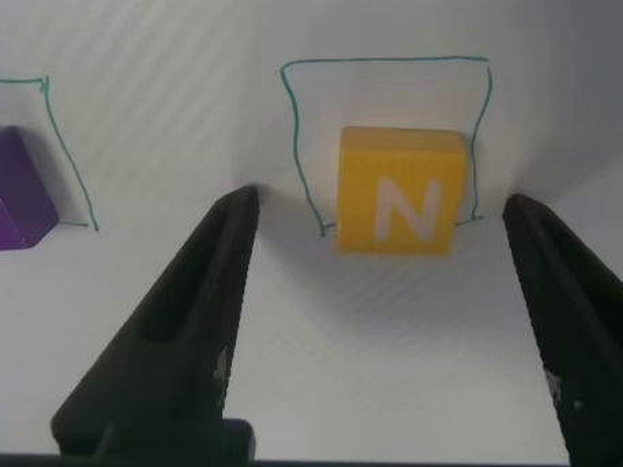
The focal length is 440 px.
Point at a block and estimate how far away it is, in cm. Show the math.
Pixel: (401, 164)
Edges: (338, 188), (463, 194)
Apparent size = √((463 − 338)² + (194 − 188)²) = 125 px
Physical size ≈ 3.0 cm
Depth = focal length × physical size ÷ apparent size = 440 × 3.0 ÷ 125 = 10.6 cm
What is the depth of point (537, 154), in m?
0.117
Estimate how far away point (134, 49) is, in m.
0.103
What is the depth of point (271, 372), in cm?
16.3
